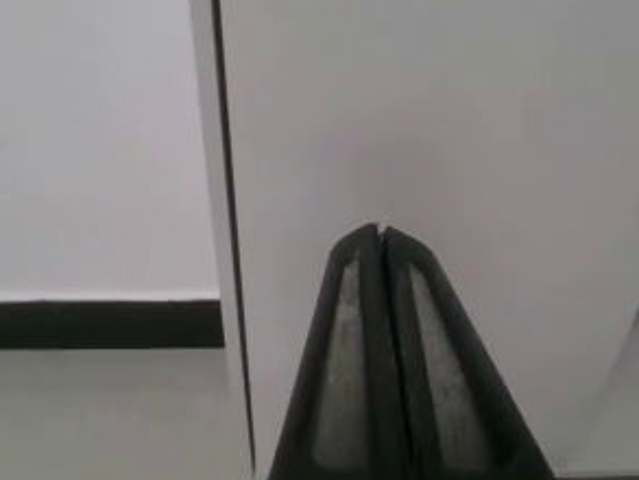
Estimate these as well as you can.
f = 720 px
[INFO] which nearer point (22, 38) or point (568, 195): point (568, 195)
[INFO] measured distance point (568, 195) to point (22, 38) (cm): 44.0
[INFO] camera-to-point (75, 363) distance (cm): 76.7
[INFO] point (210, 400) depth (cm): 73.4
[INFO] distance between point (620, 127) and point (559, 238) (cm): 6.7
